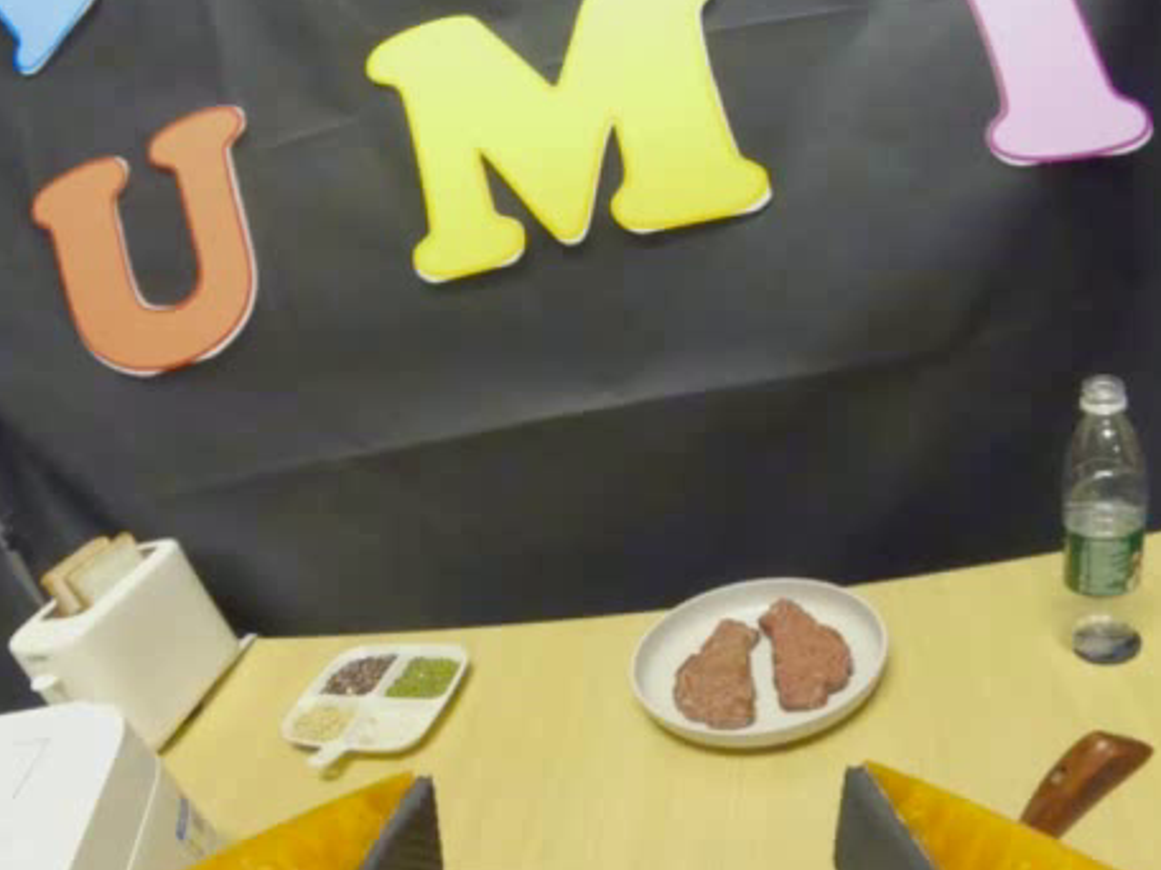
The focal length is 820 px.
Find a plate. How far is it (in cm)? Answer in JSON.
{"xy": [731, 601], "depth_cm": 69.5}
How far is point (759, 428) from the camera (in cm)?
77.9
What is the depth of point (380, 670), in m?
0.720
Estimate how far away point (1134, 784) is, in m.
0.394
